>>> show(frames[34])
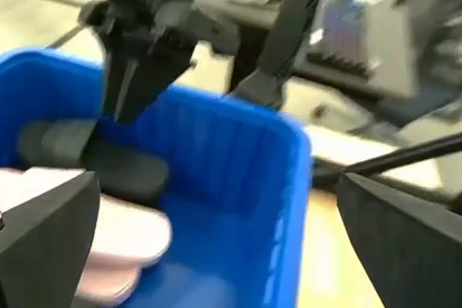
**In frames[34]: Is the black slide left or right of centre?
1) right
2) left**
2

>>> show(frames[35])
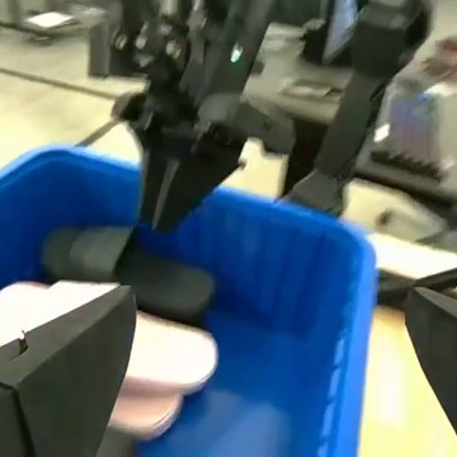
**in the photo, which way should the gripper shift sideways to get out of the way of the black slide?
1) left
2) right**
2

